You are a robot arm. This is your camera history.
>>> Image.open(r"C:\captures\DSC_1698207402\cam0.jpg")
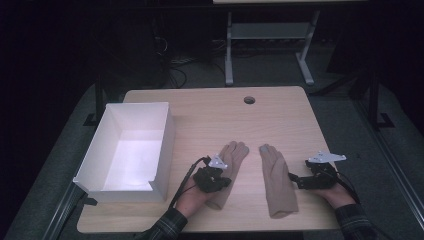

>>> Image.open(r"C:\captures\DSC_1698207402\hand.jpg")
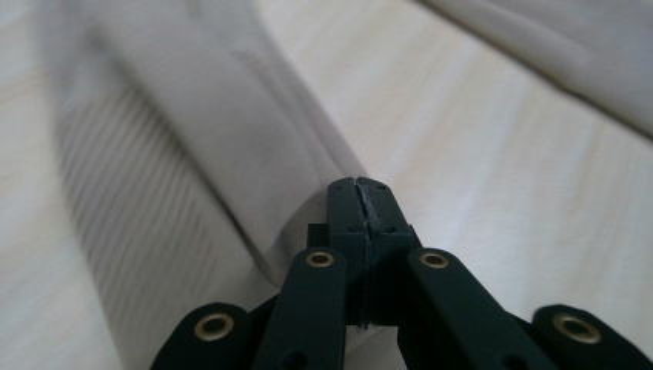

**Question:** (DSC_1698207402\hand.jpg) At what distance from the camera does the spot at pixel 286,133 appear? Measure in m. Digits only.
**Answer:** 0.111

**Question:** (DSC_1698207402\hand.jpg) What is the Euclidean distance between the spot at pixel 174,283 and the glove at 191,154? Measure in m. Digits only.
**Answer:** 0.038

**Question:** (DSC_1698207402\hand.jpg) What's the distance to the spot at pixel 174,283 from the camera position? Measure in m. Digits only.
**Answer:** 0.088

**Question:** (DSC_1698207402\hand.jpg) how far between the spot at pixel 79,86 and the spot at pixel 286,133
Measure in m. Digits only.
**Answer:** 0.082

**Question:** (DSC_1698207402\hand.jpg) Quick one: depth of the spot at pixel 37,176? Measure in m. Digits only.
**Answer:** 0.108

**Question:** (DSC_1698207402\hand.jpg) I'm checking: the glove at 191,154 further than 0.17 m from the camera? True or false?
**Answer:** False.

